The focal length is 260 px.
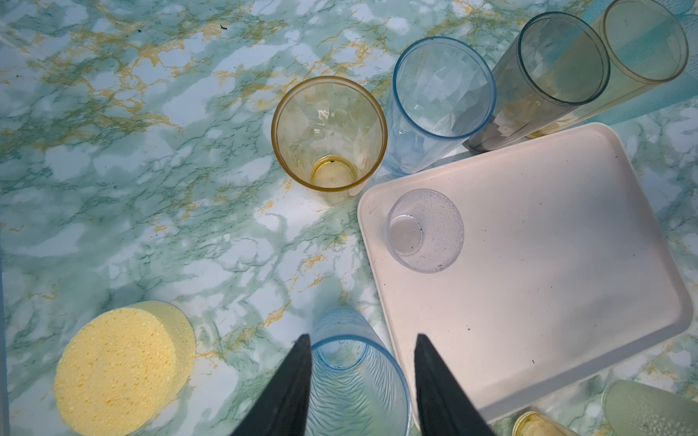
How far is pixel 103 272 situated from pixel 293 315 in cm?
21.1

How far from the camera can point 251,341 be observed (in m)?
0.296

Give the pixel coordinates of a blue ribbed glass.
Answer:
(355, 389)

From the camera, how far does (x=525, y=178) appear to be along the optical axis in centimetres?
32.8

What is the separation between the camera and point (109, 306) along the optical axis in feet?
0.964

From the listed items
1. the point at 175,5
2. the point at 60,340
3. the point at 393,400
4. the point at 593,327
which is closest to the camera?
the point at 393,400

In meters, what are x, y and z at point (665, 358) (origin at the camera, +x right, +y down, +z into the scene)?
(0.395, 0.166, 0.309)

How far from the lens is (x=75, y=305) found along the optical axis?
292 millimetres

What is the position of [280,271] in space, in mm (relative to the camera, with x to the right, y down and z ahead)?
(-78, 57, 305)

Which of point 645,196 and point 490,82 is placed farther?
point 645,196

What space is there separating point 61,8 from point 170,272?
1.147ft

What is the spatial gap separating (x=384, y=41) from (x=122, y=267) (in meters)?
0.415

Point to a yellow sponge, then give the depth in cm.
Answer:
(123, 369), 25.5 cm

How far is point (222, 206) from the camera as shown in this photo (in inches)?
12.25

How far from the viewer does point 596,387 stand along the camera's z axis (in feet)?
0.995

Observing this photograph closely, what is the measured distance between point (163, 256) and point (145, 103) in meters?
0.180

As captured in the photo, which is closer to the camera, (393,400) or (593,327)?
(393,400)

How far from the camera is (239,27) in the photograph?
1.112ft

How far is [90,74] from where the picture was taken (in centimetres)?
32.2
